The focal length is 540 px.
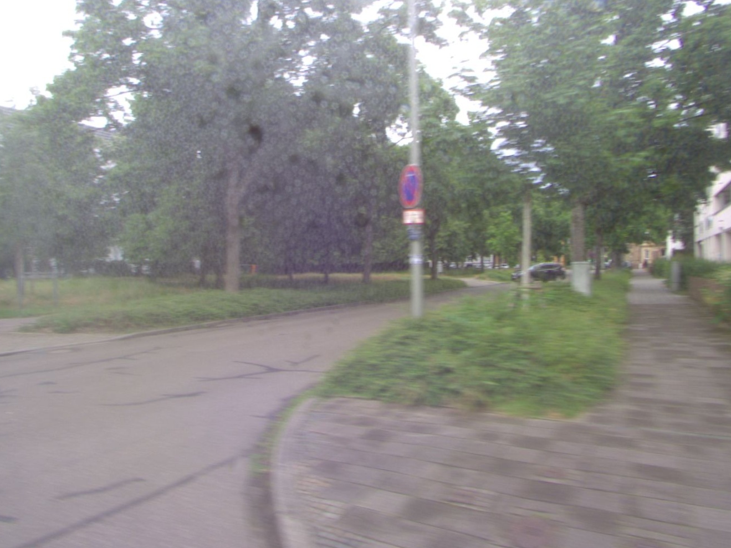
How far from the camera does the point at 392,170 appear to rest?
30.8m

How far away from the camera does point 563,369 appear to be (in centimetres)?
577

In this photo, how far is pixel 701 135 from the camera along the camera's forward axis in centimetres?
1840

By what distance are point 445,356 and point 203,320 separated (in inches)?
425

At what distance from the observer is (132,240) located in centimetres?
2572

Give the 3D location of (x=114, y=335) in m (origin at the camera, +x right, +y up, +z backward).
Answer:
(-5.98, -1.41, -12.48)

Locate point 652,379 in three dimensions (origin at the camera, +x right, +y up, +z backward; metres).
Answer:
(3.54, -1.25, -7.12)

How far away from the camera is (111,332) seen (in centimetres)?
1284

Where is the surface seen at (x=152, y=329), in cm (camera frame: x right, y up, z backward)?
(-546, -136, -1349)

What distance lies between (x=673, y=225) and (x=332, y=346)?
7350 centimetres

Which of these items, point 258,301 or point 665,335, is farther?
point 258,301

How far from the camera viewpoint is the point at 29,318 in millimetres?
14883

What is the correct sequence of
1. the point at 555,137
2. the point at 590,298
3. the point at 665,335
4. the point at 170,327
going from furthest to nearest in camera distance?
the point at 170,327, the point at 590,298, the point at 665,335, the point at 555,137

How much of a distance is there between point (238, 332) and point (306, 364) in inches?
193

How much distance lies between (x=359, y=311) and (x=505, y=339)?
1385 centimetres

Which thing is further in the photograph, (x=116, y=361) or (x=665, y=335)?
(x=665, y=335)

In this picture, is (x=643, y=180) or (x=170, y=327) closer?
(x=170, y=327)

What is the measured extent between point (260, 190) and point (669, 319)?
17296mm

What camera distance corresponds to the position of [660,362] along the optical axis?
829 cm

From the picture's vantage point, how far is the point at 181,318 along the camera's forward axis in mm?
14568

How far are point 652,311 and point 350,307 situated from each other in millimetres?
10438

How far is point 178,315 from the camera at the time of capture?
14605 mm

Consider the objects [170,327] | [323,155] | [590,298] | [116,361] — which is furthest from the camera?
[323,155]
